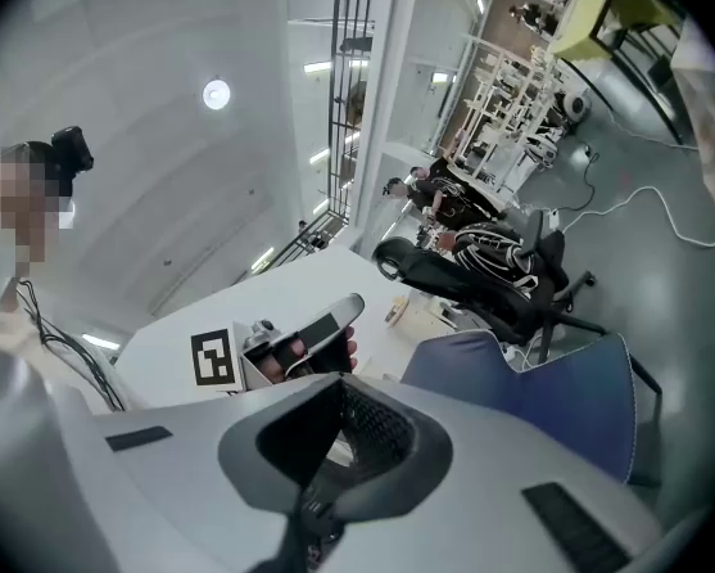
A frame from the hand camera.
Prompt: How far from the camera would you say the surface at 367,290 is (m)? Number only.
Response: 2.626

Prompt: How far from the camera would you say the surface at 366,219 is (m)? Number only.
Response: 4.545

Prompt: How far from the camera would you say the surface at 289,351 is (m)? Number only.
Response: 0.178

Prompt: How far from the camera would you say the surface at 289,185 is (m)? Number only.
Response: 4.955

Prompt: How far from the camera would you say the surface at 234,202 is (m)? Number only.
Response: 4.033

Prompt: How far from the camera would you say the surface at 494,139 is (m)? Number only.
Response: 2.157

